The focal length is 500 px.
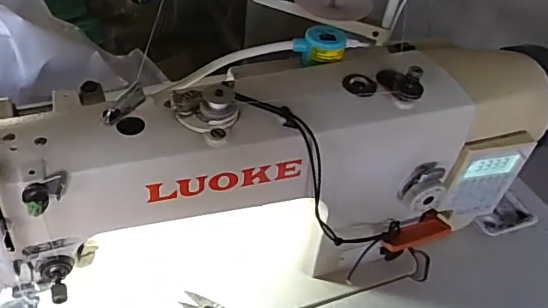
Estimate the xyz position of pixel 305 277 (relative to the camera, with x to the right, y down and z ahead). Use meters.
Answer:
(0.034, 0.136, 0.554)

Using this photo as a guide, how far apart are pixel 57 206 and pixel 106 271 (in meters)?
0.218

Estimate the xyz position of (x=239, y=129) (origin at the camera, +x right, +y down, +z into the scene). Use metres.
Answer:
(-0.027, -0.019, 0.385)

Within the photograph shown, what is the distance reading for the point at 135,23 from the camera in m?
2.220

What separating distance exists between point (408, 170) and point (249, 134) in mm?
175

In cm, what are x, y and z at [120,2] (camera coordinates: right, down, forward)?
(-75.1, -74.4, 236.8)

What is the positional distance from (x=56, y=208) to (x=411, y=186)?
0.313m

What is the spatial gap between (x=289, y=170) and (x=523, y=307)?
1.216 ft

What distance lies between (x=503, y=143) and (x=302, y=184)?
212mm

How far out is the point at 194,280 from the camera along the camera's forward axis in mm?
549

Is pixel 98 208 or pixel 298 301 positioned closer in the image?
pixel 98 208

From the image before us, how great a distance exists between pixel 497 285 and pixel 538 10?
2.073ft

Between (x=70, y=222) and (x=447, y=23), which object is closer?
(x=70, y=222)

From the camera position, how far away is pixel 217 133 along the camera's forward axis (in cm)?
37.7

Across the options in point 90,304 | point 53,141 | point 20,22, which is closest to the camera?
point 53,141

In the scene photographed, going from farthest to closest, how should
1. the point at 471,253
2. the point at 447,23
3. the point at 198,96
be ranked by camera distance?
the point at 447,23 > the point at 471,253 > the point at 198,96

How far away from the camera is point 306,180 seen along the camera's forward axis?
424mm

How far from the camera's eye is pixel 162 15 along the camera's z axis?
7.489 feet

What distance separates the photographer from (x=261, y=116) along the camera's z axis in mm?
398

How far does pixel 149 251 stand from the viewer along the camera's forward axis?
1.855ft

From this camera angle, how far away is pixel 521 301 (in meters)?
0.601

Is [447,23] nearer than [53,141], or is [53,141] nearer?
[53,141]

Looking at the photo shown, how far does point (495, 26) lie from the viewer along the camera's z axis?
1.053 m
